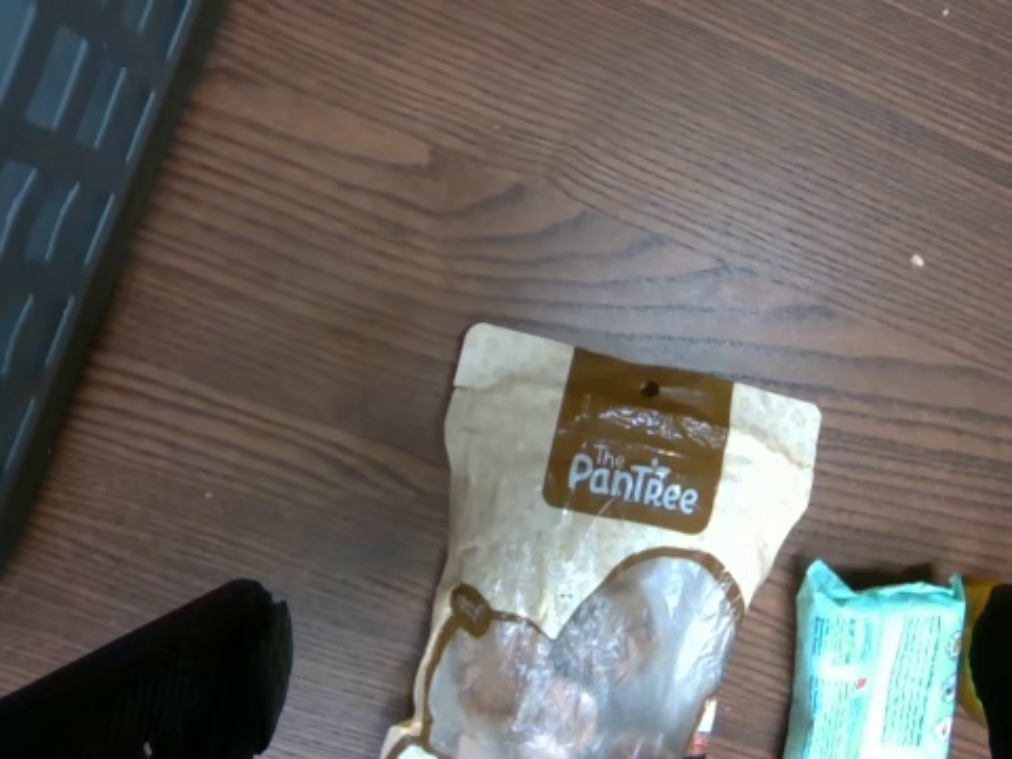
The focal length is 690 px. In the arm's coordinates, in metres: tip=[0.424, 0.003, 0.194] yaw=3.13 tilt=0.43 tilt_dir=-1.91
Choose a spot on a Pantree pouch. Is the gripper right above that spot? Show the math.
Pantree pouch: pixel (633, 466)
Spot straight below the gripper: (543, 446)
Gap right in the image ≈ 0.036 m
Gap up in the image ≈ -0.009 m
Image right, in the arm's axes = (cos(yaw), sin(yaw)) = (cos(3.13), sin(3.13)) = (-1.000, 0.012)
Image up, in the arm's axes = (-sin(yaw), cos(yaw)) = (-0.012, -1.000)
Move = gap right · image right + gap up · image up = 0.036 · (-1.000, 0.012) + (-0.009) · (-0.012, -1.000) = (-0.036, 0.009) m
Goal = tip + move = (0.424, 0.003) + (-0.036, 0.009) = (0.388, 0.012) m
Distance to move = √((-0.036)² + 0.009²) = 0.037 m
Lined up (within 0.02 m)? 0.037 ≥ 0.02, so no
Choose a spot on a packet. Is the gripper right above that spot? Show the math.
Packet: pixel (882, 635)
Spot straight below the gripper: (543, 446)
Gap right in the image ≈ 0.144 m
Gap up in the image ≈ -0.082 m
Image right, in the arm's axes = (cos(yaw), sin(yaw)) = (cos(3.13), sin(3.13)) = (-1.000, 0.012)
Image up, in the arm's axes = (-sin(yaw), cos(yaw)) = (-0.012, -1.000)
Move = gap right · image right + gap up · image up = 0.144 · (-1.000, 0.012) + (-0.082) · (-0.012, -1.000) = (-0.143, 0.084) m
Goal = tip + move = (0.424, 0.003) + (-0.143, 0.084) = (0.281, 0.087) m
Distance to move = √((-0.143)² + 0.084²) = 0.166 m
Lined up (within 0.02 m)? 0.166 ≥ 0.02, so no
